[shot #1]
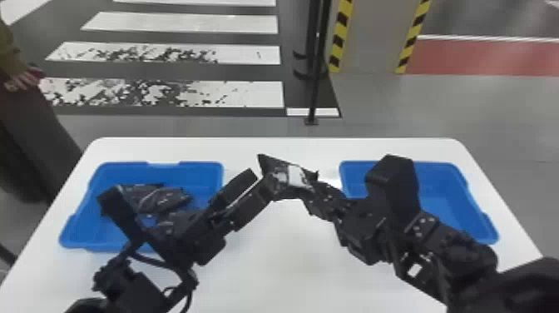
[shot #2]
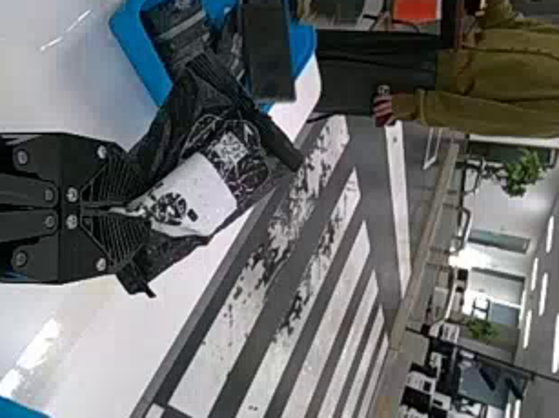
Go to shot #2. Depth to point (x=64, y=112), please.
Roughly 1.3 ft.

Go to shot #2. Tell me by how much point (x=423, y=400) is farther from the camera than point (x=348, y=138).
Roughly 17.2 ft.

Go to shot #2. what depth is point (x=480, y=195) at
Roughly 27.3 ft.

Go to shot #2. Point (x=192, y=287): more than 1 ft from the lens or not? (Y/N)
Y.

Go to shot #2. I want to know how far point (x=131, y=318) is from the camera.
Roughly 1.7 ft.

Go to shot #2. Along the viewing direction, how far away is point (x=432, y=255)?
Roughly 25.1 ft.

